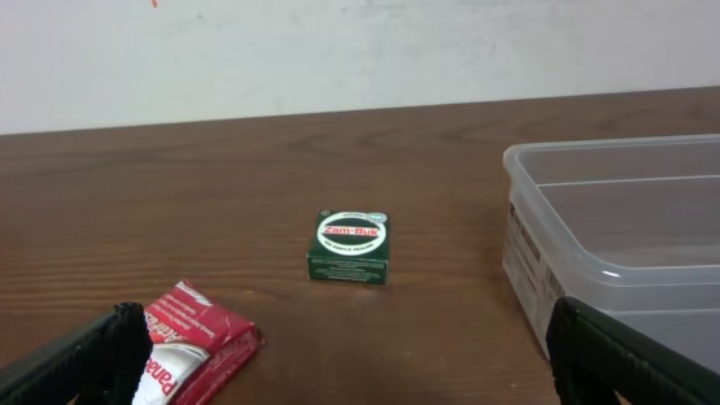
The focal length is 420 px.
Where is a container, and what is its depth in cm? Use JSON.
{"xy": [627, 240], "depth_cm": 34.6}
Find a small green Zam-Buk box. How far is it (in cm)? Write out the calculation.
Location: (348, 256)
Edge pixels: (311, 244), (389, 249)
Apparent size = √((389 - 311)² + (249 - 244)²) = 78 px
True size ≈ 6.1 cm
Depth = focal length × true size / apparent size = 420 × 6.1 / 78 = 32.8 cm
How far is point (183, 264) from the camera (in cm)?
36.0
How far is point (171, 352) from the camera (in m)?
0.242
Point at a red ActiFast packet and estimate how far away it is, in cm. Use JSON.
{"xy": [206, 340], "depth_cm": 24.8}
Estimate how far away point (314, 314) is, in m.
0.307
